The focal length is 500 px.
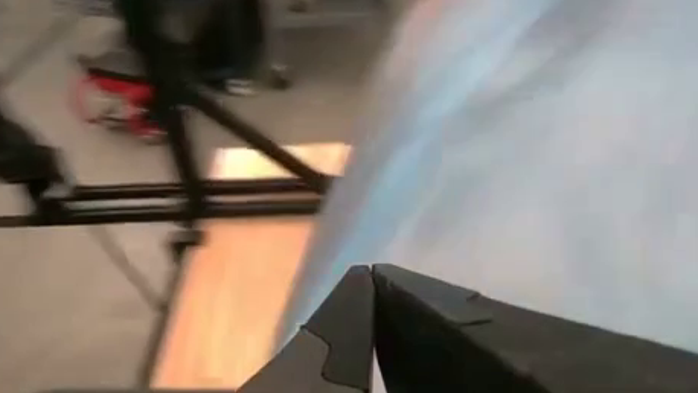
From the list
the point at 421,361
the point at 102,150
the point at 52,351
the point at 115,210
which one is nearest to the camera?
the point at 421,361

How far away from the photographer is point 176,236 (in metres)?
0.73

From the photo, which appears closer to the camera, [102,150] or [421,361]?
[421,361]

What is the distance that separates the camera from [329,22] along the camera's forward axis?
2.54 metres

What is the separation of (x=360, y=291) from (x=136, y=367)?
1.55 metres

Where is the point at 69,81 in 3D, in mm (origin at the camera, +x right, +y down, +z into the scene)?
(-1612, -663, 2734)

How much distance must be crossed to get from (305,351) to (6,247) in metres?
2.19

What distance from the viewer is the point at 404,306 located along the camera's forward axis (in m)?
0.08

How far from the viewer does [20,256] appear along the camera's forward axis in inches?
69.78

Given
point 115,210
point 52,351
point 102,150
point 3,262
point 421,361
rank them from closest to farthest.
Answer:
point 421,361, point 115,210, point 52,351, point 3,262, point 102,150

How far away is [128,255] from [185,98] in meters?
1.33

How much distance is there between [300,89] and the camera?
2623mm

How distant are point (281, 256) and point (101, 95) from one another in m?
2.04

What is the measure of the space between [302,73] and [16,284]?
172.7cm

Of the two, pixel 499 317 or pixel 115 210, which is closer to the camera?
pixel 499 317

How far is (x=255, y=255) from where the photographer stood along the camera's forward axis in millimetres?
698

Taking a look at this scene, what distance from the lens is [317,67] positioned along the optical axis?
2.79 m

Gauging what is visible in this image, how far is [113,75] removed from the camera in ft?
6.96

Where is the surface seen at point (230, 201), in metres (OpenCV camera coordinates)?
(-0.186, 0.008, 0.765)

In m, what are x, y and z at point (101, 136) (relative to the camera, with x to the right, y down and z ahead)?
(-1.188, -0.288, 2.288)

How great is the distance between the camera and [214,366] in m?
0.56

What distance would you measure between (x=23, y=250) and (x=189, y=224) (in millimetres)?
1451

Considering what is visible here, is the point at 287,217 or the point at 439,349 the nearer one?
the point at 439,349
